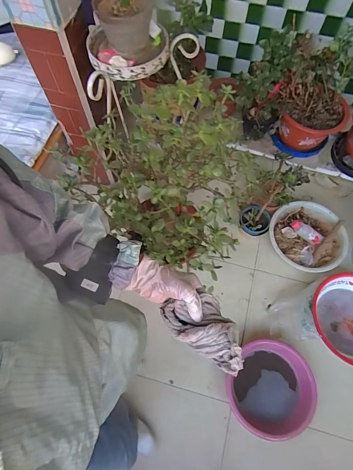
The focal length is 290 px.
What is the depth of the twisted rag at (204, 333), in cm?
43.3
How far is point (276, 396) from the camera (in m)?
1.113
